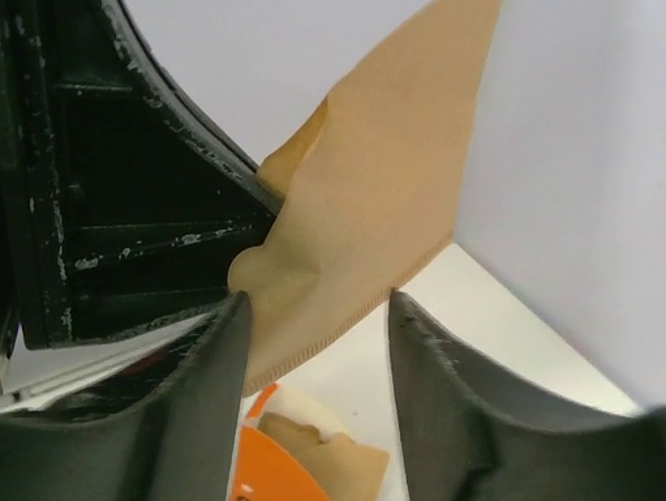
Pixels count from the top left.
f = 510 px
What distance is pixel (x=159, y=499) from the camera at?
roughly 2.7 in
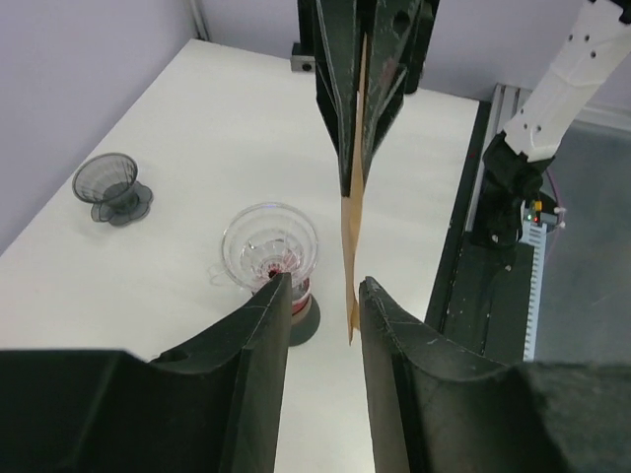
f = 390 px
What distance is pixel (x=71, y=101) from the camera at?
roughly 27.8 in
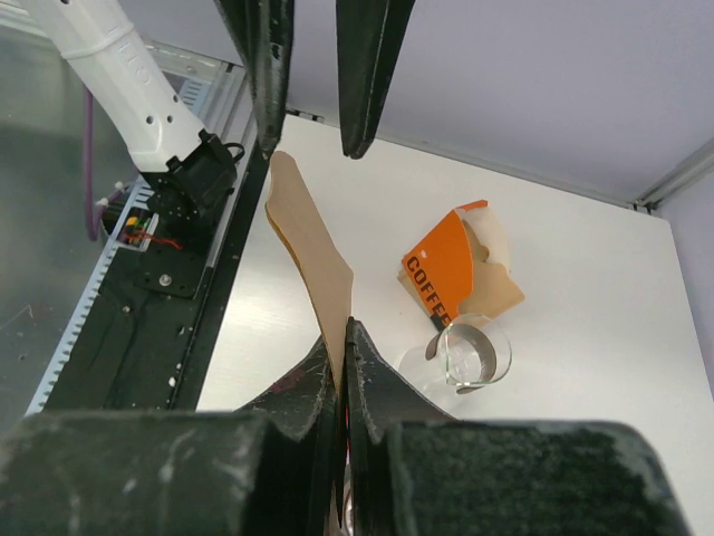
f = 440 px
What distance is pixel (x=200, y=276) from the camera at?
roughly 20.8 in
